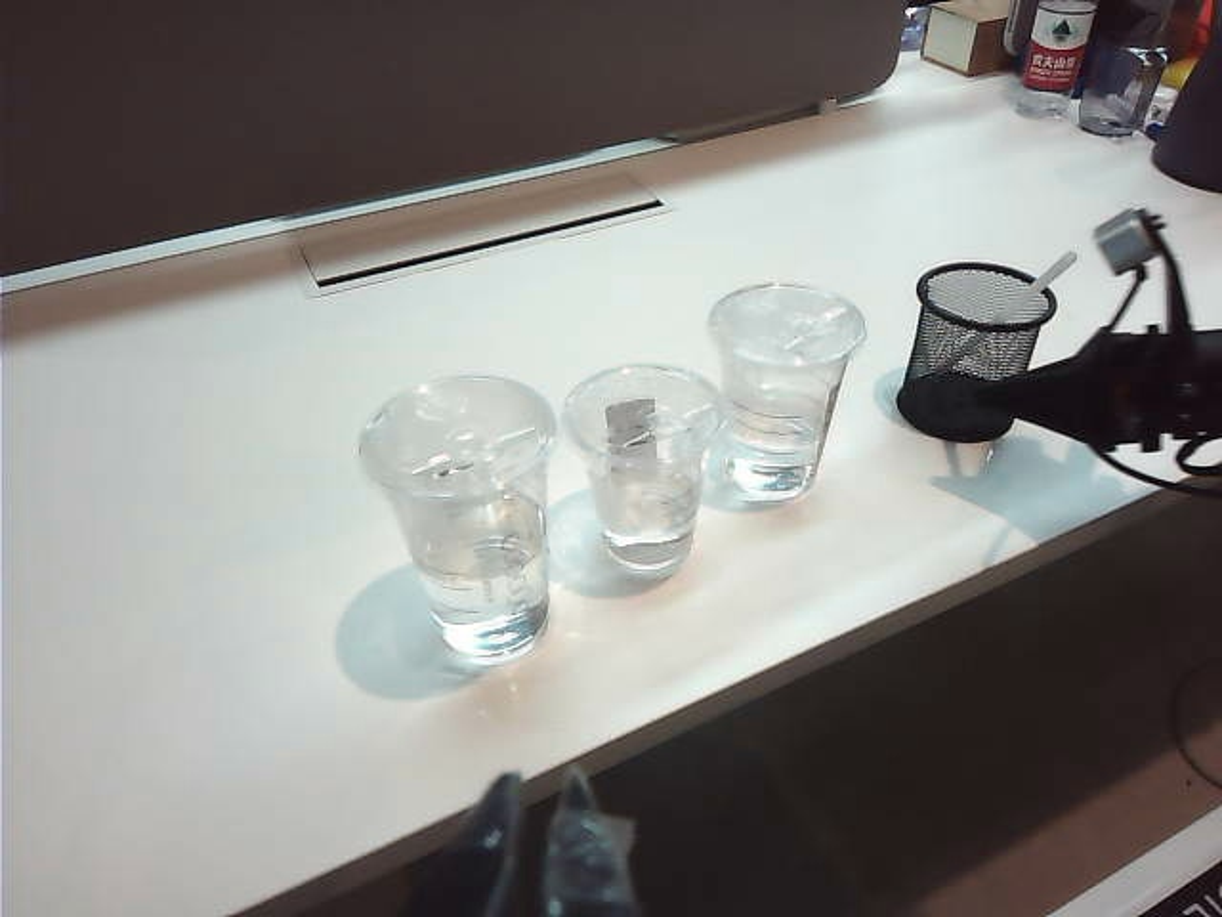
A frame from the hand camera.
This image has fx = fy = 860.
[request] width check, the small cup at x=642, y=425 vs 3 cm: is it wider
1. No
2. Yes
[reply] 2.
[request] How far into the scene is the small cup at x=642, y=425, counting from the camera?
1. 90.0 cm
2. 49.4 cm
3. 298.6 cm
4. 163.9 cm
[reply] 2.
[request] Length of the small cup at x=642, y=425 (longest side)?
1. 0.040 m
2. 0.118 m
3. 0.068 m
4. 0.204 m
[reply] 2.
